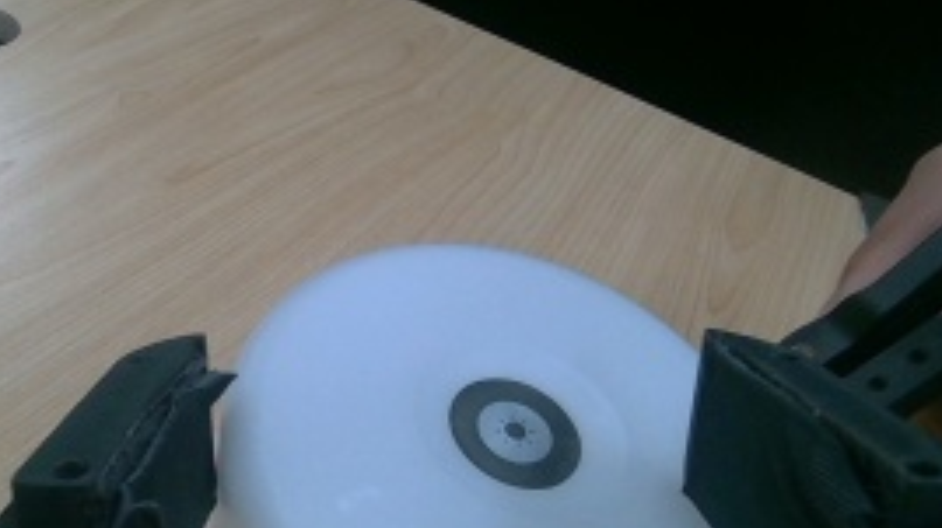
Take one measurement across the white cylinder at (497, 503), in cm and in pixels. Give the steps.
Physical span ≈ 5.8 cm
Edges: (222, 503), (688, 503)
Span in the image = 688 − 222 = 466 px
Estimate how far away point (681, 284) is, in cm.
35.0
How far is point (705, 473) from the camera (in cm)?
9.3
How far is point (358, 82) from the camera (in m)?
0.421
